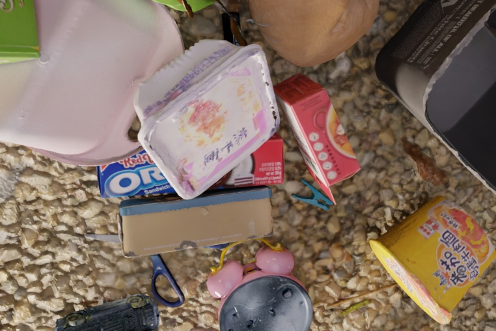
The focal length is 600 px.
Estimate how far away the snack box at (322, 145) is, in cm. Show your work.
Edges: (283, 81), (335, 201)
Physical size ≈ 15.0 cm
Size in the image = √((335 - 283)² + (201 - 81)²) = 131 px
Distance from the camera = focal length · physical size / size in the image = 600 · 15.0 / 131 = 68.7 cm
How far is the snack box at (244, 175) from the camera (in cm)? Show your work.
Edges: (96, 176), (284, 158)
Physical size ≈ 21.7 cm
Size in the image = √((284 - 96)² + (176 - 158)²) = 189 px
Distance from the camera = focal length · physical size / size in the image = 600 · 21.7 / 189 = 68.9 cm
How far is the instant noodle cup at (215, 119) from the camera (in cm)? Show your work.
Edges: (141, 145), (265, 54)
Physical size ≈ 15.3 cm
Size in the image = √((265 - 141)² + (145 - 54)²) = 154 px
Distance from the camera = focal length · physical size / size in the image = 600 · 15.3 / 154 = 59.6 cm
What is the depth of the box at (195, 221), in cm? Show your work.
Edges: (119, 232), (272, 216)
Physical size ≈ 17.7 cm
Size in the image = √((272 - 119)² + (232 - 216)²) = 154 px
Distance from the camera = focal length · physical size / size in the image = 600 · 17.7 / 154 = 69.0 cm
